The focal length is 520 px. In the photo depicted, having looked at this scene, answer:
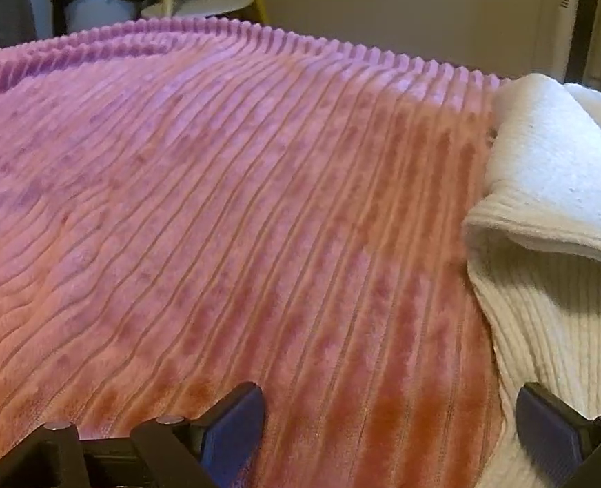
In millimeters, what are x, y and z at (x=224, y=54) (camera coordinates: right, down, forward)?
(-70, -164, 429)

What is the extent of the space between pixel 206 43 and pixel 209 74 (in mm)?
96

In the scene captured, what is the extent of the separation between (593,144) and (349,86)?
0.175 m

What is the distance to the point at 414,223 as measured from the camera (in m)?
0.221

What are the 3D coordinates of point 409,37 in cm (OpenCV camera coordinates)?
(34.5, -69.8, 161.5)

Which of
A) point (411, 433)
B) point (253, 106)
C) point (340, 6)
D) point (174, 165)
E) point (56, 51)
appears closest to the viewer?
point (411, 433)

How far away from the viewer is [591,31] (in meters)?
1.117

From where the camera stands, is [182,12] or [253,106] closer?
[253,106]

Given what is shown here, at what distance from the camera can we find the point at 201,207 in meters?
0.247

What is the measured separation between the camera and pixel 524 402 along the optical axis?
0.122 m

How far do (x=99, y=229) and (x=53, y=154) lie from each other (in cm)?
10.9

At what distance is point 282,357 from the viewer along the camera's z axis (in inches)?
6.77

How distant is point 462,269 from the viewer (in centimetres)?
19.5

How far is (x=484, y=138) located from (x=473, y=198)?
0.221ft

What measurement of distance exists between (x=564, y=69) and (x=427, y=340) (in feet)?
4.351

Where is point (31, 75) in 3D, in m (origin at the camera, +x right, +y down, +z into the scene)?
(-0.268, -0.164, 0.438)

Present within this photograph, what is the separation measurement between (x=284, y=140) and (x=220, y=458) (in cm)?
21.1

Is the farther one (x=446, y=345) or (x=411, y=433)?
(x=446, y=345)

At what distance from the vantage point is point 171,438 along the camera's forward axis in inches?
3.69

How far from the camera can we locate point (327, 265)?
20.6 centimetres

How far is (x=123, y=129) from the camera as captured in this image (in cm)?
32.9

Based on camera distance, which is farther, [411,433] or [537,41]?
[537,41]

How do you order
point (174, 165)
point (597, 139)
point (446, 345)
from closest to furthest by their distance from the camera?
point (446, 345) < point (597, 139) < point (174, 165)
